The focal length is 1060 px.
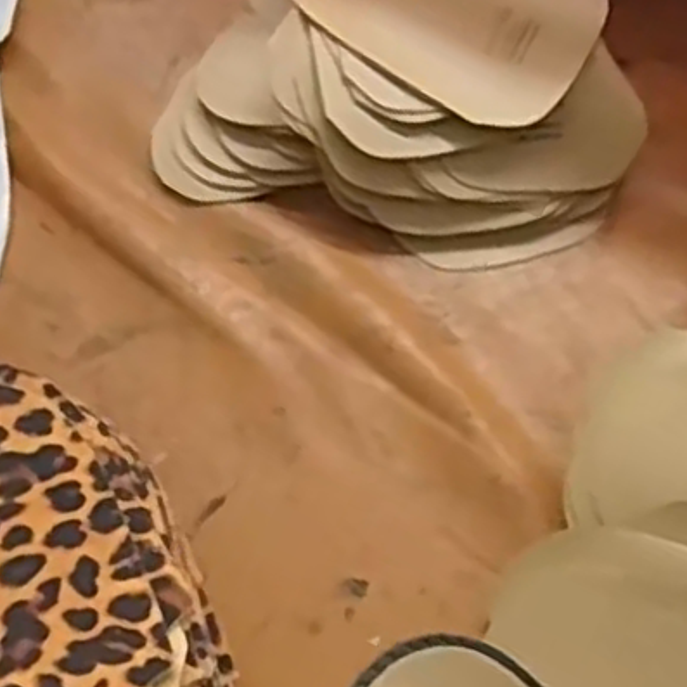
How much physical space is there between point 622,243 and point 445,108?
0.094 meters

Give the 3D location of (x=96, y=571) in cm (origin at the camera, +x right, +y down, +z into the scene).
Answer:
(-7.5, 6.9, 31.7)

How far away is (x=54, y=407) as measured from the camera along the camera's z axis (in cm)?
34.3

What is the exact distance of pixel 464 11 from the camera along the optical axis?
458 mm

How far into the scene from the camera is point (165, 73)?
49.9cm

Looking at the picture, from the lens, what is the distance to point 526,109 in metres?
0.438

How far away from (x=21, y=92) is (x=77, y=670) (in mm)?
295

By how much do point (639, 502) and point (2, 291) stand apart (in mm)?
273

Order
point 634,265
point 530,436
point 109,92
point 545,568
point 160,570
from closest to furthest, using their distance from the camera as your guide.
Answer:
point 160,570 → point 545,568 → point 530,436 → point 634,265 → point 109,92

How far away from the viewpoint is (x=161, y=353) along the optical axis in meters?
0.430

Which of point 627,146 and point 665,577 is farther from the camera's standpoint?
point 627,146

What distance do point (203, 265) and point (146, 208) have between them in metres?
0.042

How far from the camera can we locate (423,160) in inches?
17.30

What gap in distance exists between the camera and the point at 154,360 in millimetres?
429

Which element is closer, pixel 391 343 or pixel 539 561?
pixel 539 561

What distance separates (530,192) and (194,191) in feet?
0.471

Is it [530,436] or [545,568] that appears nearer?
[545,568]

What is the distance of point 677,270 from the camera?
0.447 metres

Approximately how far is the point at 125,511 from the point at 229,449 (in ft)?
0.268

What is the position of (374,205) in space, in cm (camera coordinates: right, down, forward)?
(1.3, -5.7, 44.6)

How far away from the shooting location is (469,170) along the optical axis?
44.3 centimetres

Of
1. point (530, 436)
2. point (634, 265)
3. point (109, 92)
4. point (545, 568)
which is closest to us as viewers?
point (545, 568)

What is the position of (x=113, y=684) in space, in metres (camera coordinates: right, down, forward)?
(-0.066, 0.098, 0.300)
